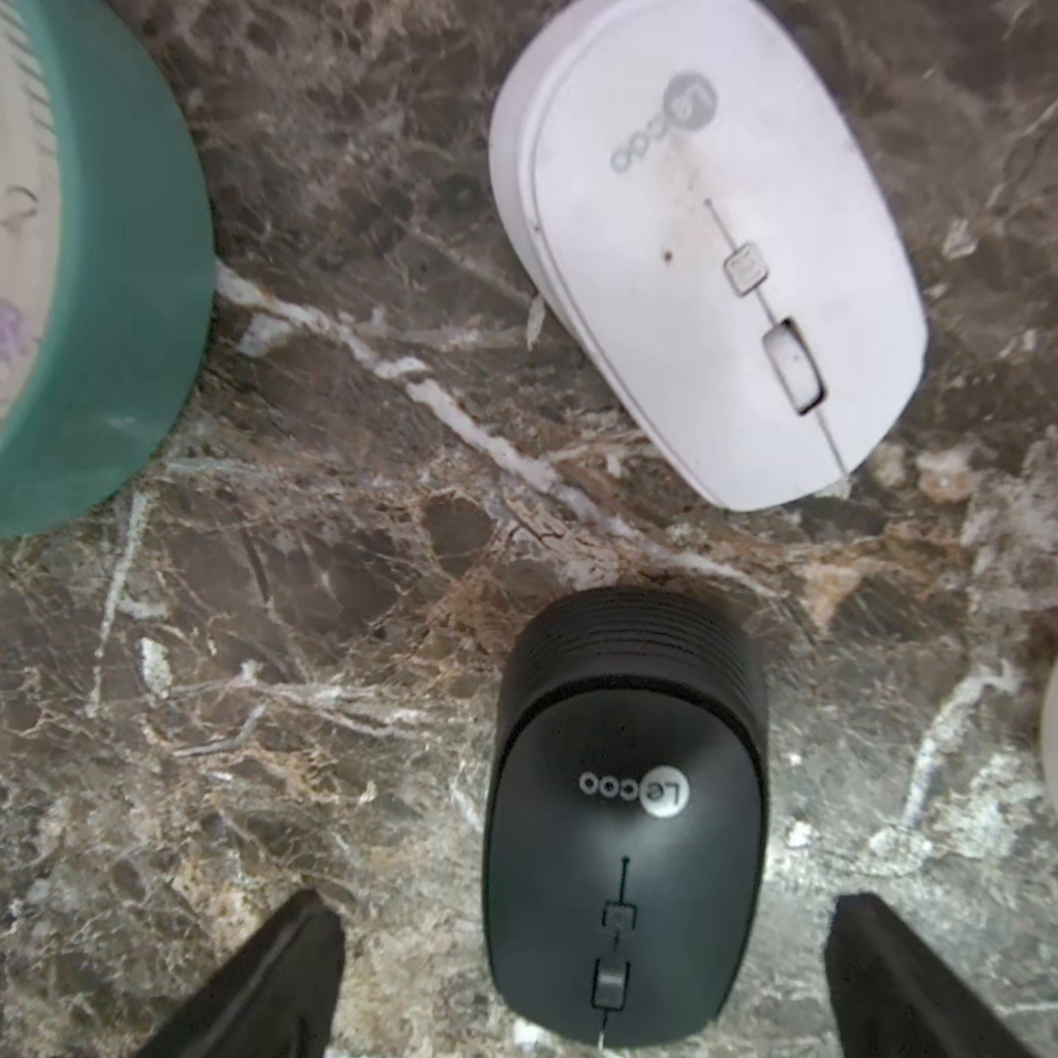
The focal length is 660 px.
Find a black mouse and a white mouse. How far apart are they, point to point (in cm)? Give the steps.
Black mouse: pixel (627, 806), depth ≈ 12.4 cm
White mouse: pixel (693, 210), depth ≈ 11.2 cm
Offset across the image ≈ 9.9 cm
Depth offset = 12.4 - 11.2 = 1.2 cm
Distance = sqrt(offset across the image^2 + depth offset^2) = sqrt(9.9^2 + 1.2^2) = 10.0 cm
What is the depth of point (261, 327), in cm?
14.9
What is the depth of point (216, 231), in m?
0.147
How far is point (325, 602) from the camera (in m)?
0.155
